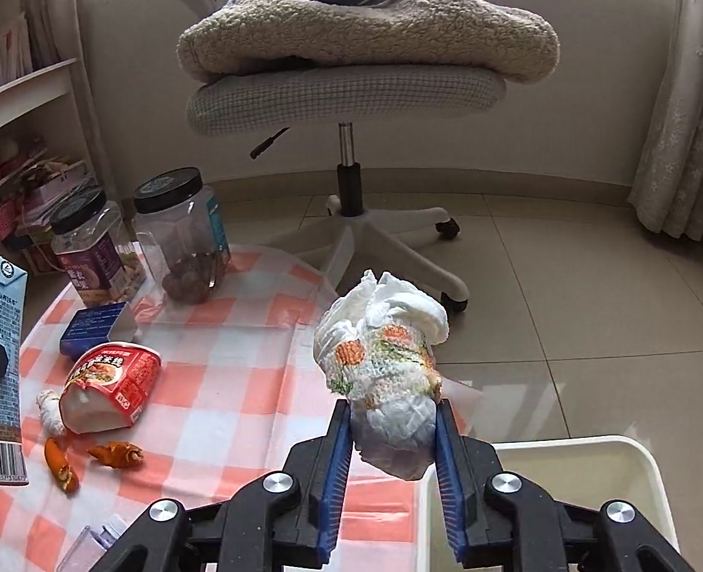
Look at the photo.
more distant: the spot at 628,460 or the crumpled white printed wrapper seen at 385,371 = spot at 628,460
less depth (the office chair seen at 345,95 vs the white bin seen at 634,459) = white bin
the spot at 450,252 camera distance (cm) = 99
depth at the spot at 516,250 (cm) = 98
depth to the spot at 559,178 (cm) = 118
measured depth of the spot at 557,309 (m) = 0.78
